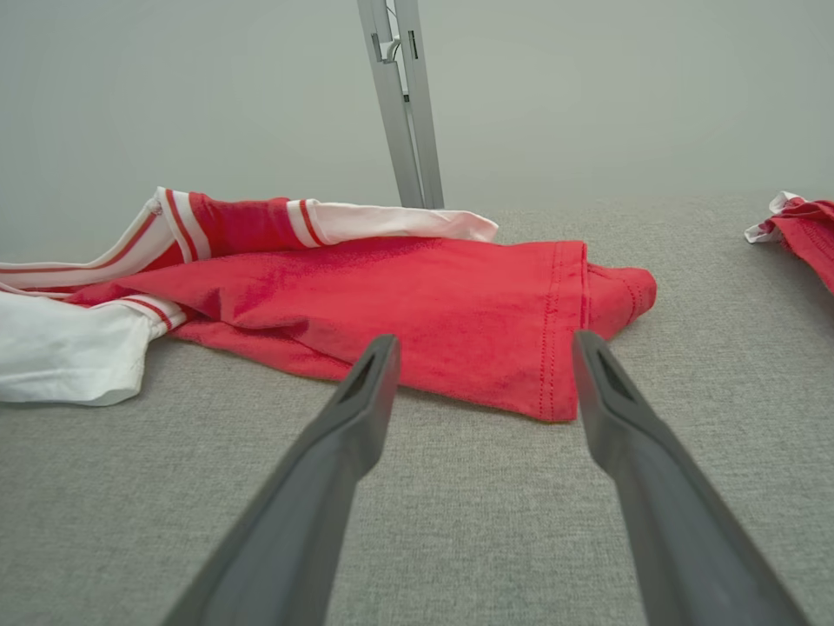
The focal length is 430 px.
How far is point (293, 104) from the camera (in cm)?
66.5
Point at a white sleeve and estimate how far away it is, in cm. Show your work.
Position in the image: (23, 349)
Opposite edges: (29, 401), (42, 298)
Apparent size = √((42 - 29)² + (401 - 298)²) = 104 px
Physical size ≈ 6.1 cm
Depth = focal length · physical size / apparent size = 430 · 6.1 / 104 = 25.2 cm
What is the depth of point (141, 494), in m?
0.20
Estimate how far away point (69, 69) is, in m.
0.65
